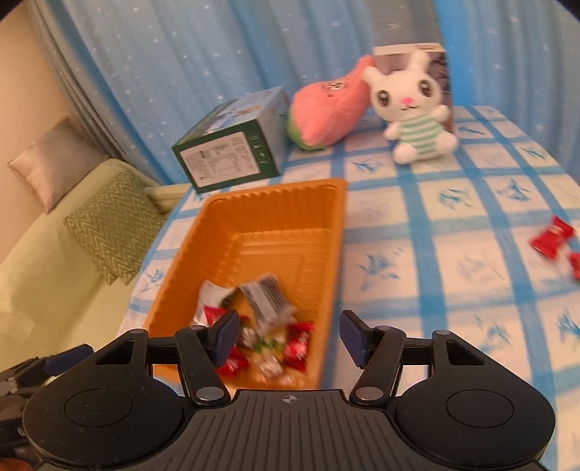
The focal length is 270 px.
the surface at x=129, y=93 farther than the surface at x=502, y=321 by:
0.703 m.
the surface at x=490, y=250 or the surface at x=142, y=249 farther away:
The surface at x=142, y=249.
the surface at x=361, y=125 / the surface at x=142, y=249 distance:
1.006 m.
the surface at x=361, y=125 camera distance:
0.571 m.
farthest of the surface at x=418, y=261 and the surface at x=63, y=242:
The surface at x=63, y=242.
